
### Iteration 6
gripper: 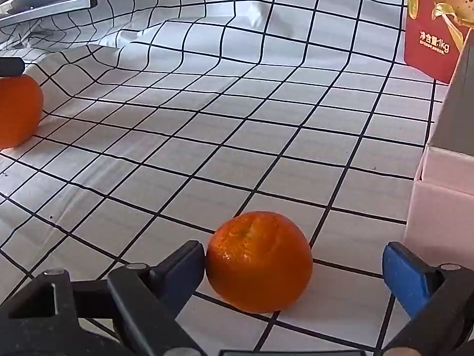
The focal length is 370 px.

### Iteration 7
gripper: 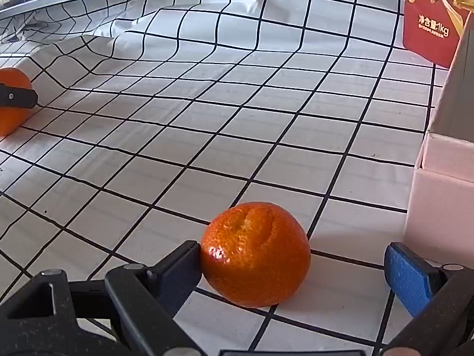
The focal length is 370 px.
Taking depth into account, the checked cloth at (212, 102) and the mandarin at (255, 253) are 206 millimetres apart.
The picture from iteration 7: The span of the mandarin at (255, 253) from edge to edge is 40 millimetres.
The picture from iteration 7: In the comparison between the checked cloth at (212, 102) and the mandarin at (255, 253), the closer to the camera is the mandarin.
